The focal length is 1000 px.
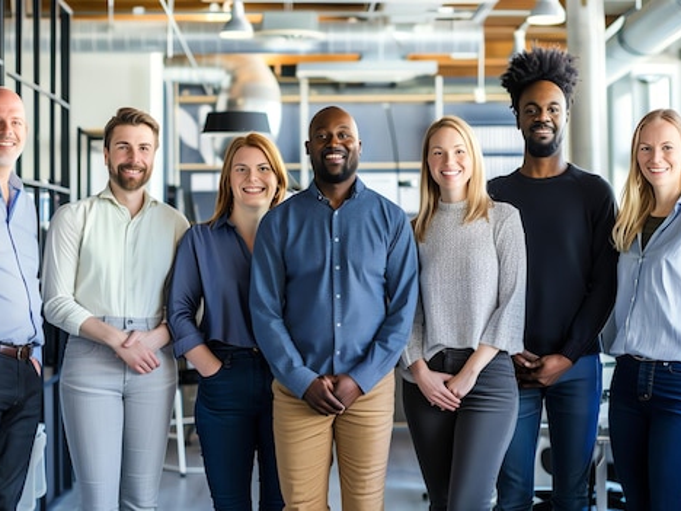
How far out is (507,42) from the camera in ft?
34.7

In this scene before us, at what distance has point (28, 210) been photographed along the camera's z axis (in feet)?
10.8

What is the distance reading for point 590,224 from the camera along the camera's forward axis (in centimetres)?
310

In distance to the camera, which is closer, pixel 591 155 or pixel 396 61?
pixel 591 155

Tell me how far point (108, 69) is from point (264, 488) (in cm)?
662

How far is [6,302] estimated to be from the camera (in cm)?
308

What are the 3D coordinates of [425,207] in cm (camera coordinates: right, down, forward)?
(26, -15, 302)

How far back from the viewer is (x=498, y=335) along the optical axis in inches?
112

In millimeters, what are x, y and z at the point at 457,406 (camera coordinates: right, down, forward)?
(332, 429, 2838)

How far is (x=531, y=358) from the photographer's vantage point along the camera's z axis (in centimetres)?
303

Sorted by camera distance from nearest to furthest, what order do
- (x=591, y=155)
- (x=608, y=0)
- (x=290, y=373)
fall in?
(x=290, y=373) → (x=591, y=155) → (x=608, y=0)

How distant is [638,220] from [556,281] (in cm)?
30

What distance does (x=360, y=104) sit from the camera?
1069cm

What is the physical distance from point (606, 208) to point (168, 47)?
5932mm

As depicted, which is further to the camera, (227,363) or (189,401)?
(189,401)

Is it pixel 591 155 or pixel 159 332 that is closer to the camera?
pixel 159 332

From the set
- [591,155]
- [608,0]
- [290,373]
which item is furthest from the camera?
[608,0]

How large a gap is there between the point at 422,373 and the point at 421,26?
6145mm

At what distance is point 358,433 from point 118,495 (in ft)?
2.84

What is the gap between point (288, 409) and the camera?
9.25 feet

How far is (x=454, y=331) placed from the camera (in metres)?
2.89

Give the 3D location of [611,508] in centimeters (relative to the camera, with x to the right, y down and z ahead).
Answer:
(126, 118, 465)

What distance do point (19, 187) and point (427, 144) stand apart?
1.35 m
